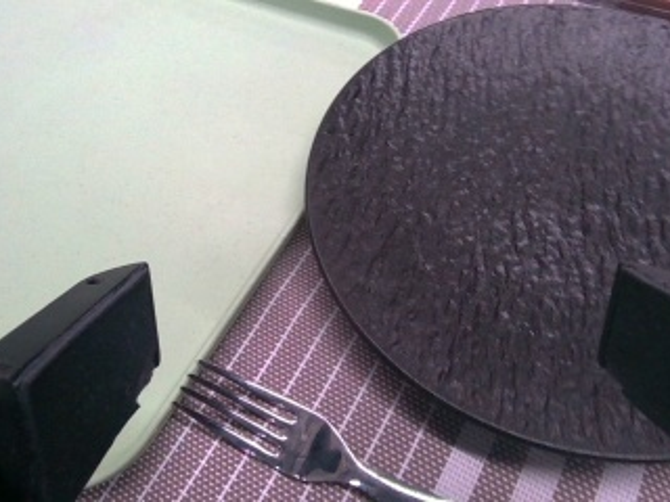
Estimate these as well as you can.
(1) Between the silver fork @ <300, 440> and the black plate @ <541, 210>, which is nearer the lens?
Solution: the silver fork
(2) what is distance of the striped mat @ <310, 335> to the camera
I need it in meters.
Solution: 0.185m
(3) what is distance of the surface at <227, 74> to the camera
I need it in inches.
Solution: 10.2in
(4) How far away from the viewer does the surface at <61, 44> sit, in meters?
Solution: 0.288m
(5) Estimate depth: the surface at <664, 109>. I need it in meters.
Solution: 0.204m
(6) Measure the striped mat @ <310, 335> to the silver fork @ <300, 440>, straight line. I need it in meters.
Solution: 0.040m
